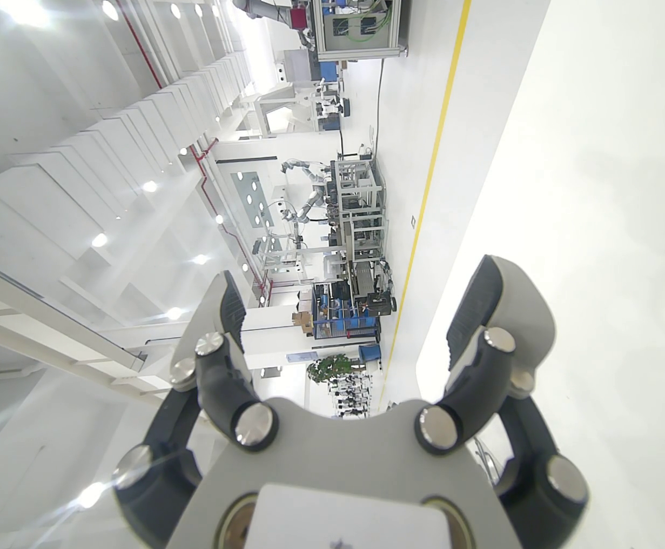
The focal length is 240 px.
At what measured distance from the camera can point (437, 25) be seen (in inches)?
65.64

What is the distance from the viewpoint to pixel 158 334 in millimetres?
5138

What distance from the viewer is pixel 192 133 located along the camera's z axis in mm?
4817

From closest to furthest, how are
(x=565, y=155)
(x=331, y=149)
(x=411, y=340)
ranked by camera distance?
(x=565, y=155) < (x=411, y=340) < (x=331, y=149)

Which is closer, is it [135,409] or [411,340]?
[411,340]

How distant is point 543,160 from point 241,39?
799.3 cm

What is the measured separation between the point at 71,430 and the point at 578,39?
6.072 meters

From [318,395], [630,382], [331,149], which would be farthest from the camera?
[318,395]

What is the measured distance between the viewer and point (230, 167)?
6.614 metres

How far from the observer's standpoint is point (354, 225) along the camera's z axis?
432.7cm

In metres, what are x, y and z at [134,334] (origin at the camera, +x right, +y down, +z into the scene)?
(-3.572, 1.049, 4.753)

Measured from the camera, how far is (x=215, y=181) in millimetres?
6422

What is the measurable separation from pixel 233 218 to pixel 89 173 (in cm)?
371.4

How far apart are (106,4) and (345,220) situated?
5.340 metres

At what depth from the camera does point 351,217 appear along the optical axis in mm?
4234

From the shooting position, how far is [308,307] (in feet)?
19.974

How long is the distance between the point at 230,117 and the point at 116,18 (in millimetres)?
2497

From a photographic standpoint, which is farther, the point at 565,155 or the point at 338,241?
the point at 338,241

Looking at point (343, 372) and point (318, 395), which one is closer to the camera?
point (343, 372)

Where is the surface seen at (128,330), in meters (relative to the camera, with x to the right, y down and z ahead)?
(-3.583, 0.967, 4.642)

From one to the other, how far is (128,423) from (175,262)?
119.13 inches

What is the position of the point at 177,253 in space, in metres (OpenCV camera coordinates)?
(-3.394, -0.506, 5.551)

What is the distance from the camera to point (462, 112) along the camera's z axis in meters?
1.517
